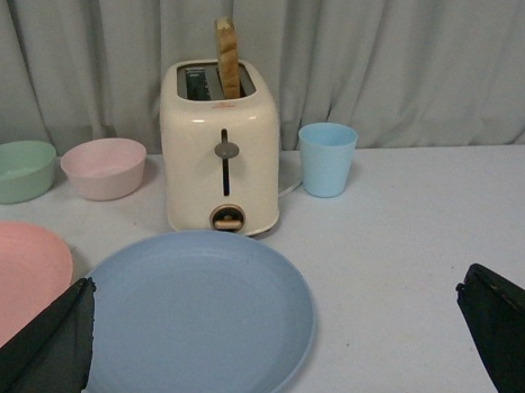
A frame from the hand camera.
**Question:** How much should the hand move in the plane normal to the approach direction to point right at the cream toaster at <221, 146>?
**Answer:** 1 cm left, 12 cm down

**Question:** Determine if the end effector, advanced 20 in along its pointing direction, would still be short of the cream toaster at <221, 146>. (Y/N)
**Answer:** N

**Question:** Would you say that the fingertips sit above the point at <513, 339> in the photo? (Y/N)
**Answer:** Y

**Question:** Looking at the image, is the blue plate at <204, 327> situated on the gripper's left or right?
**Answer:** left

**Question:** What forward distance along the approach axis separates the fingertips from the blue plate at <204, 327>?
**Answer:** 22 cm

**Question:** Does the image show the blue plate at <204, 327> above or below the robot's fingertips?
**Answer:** below

